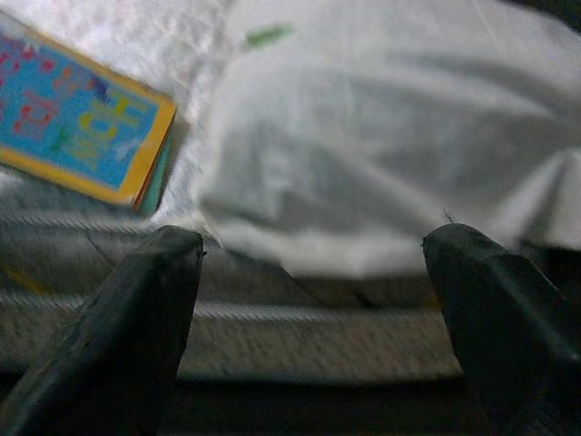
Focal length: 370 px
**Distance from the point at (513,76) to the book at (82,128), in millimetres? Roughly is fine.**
346 millimeters.

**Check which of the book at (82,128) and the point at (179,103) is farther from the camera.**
The point at (179,103).

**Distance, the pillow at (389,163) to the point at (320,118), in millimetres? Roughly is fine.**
57 millimeters.

